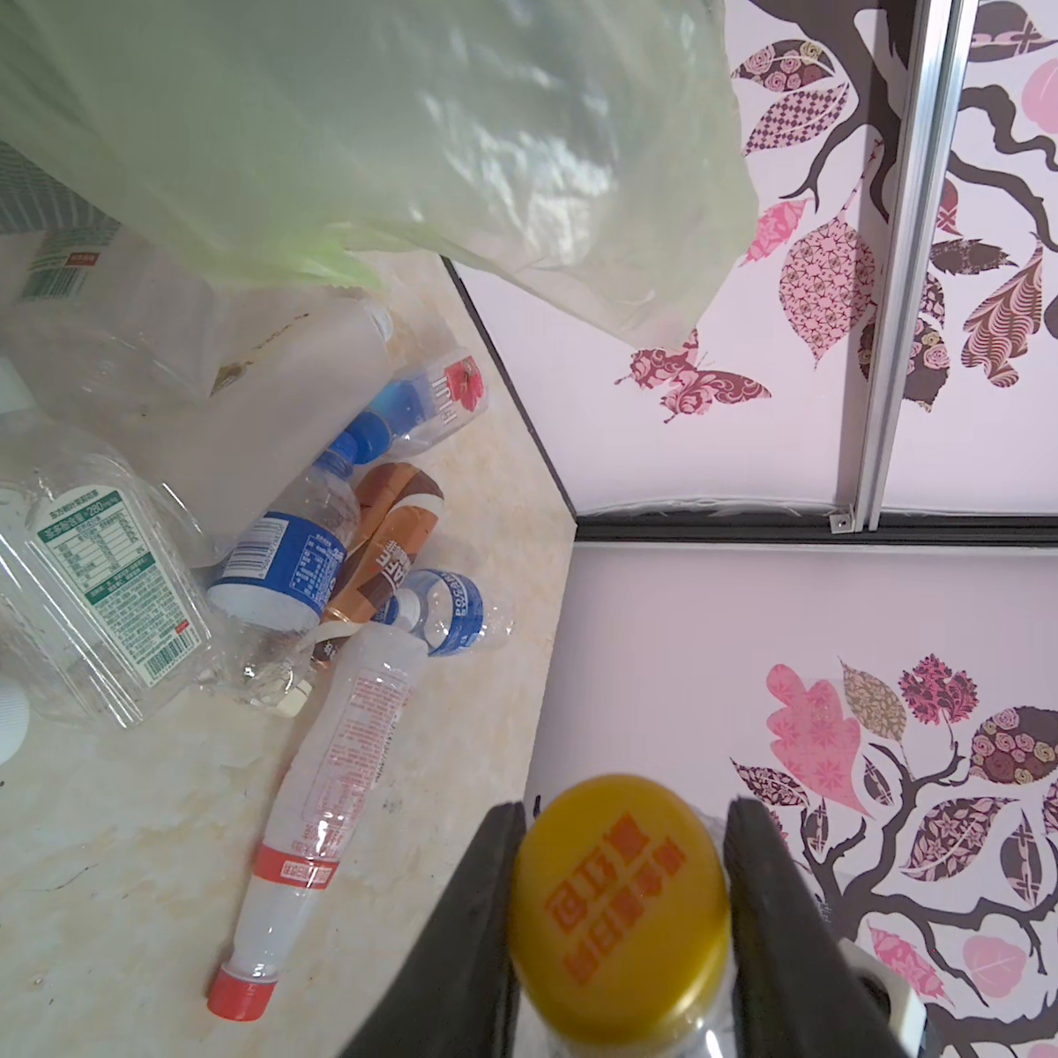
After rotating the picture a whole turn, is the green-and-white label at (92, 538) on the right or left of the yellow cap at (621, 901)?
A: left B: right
A: left
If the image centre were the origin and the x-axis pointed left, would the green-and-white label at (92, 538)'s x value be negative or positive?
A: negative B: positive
B: positive
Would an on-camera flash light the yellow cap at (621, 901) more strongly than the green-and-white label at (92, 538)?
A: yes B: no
A: yes
